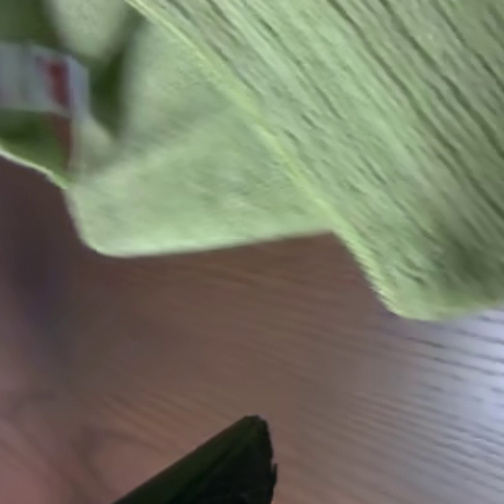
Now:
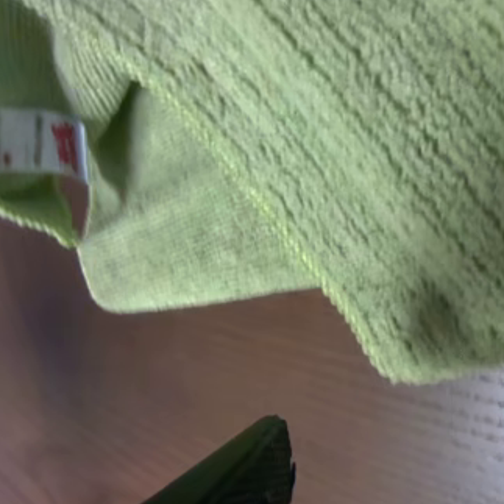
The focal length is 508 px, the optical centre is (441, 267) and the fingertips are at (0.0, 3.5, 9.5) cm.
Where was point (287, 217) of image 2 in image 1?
[301, 161]
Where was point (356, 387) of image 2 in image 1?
[354, 326]
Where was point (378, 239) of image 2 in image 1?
[395, 182]
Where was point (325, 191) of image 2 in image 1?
[342, 135]
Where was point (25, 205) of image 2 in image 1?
[21, 145]
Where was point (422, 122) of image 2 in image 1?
[447, 72]
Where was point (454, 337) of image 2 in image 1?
[467, 276]
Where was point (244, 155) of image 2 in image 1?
[258, 98]
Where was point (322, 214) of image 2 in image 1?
[338, 158]
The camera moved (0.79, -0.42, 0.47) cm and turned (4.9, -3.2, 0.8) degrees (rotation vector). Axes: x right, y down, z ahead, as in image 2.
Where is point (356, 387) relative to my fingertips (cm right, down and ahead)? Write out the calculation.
Same point in image 1: (354, 326)
Lens distortion: small
Without the rotation = (354, 326) rotated by (-4.9, 3.2, -0.8) degrees = (383, 371)
Shift in x = 383 - 356 = 27 px
Pixels from centre = 383 - 441 = -58 px
Depth = (focal length * move right - pixels from centre * move ahead) / shift = (508 * 0.79 - (-58) * 0.47) / 27 = (401.32 - (-27.26)) / 27 = 428.58 / 27 = 15.9 cm
Right of the camera = (x - centre x) * depth / focal length = (356 - 441) * 15.9 / 508 = -2.7 cm
Down from the camera = (y - centre y) * depth / focal length = (387 - 267) * 15.9 / 508 = 3.8 cm
Offset = (right, down, depth) - fingertips = (-2.7, 3.8, 15.9) - (0.0, 3.5, 9.5) = (-2.7, 0.3, 6.4) cm
Between the fingers? no
